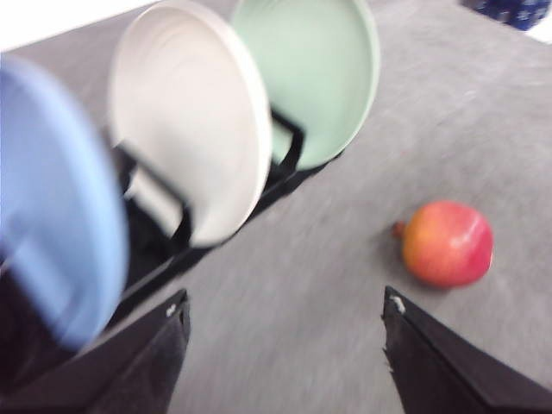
Prompt: Which is closer: point (62,399), point (6,293)?
Response: point (62,399)

Prompt: does point (528,114) exceed 30 centimetres in distance from the camera
Response: yes

Prompt: how far away is point (114,388) from point (297,198)
Response: approximately 38.0 centimetres

Prompt: Depth-wise, which is further back, point (114,388) or point (297,198)?
Response: point (297,198)

Prompt: Give the depth of point (141,262) relative to the camera.
Response: approximately 36.1 centimetres

